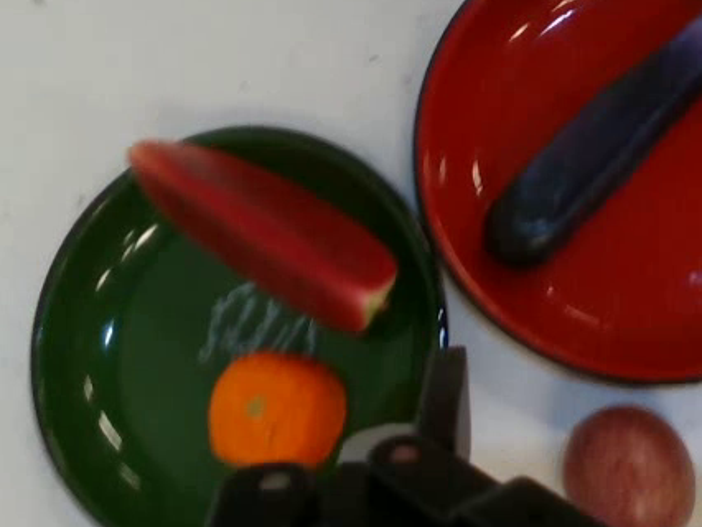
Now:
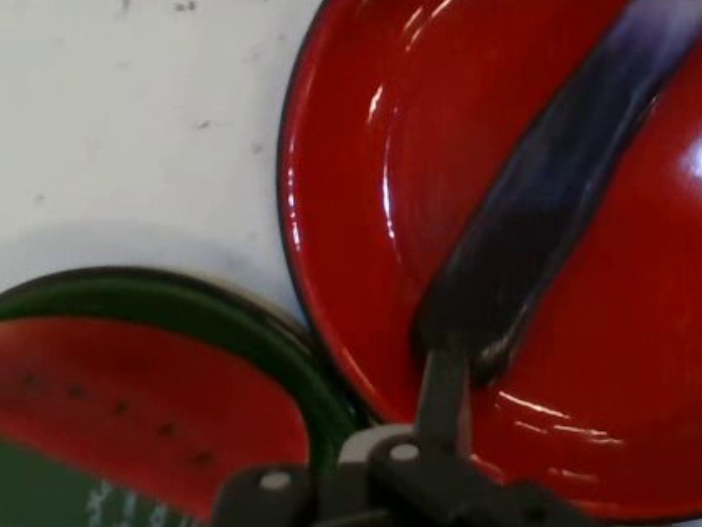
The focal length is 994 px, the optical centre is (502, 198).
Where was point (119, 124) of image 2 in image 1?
[314, 46]
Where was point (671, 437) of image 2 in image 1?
[657, 334]
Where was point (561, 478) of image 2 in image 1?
[571, 345]
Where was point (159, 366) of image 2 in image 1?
[305, 201]
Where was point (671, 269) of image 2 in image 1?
[682, 219]
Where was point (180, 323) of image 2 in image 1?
[326, 177]
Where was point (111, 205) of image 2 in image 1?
[293, 99]
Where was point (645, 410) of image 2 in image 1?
[641, 314]
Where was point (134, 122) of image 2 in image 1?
[324, 47]
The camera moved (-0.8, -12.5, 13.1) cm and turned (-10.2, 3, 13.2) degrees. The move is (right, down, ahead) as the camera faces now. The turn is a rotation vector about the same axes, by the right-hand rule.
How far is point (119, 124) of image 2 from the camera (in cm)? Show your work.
In image 1: (314, 46)
Lens distortion: small
Without the rotation = (314, 46) rotated by (10.2, -3, -13.2) degrees = (198, -87)
Shift in y = -87 - 124 = -211 px
Pixels from centre = -87 - 198 = -285 px
Depth = (focal length · move down - pixels from centre · move ahead) / shift = (994 · (-12.5) - (-285) · 13.1) / (-211) = (-12425 - (-3733.5)) / (-211) = -8691.5 / (-211) = 41.2 cm
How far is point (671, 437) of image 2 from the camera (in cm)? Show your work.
In image 1: (657, 334)
Lens distortion: small
Without the rotation = (657, 334) rotated by (10.2, -3, -13.2) degrees = (610, 125)
Shift in y = 125 - 437 = -312 px
Pixels from centre = 125 - 198 = -73 px
Depth = (focal length · move down - pixels from centre · move ahead) / shift = (994 · (-12.5) - (-73) · 13.1) / (-312) = (-12425 - (-956.3)) / (-312) = -11468.7 / (-312) = 36.8 cm
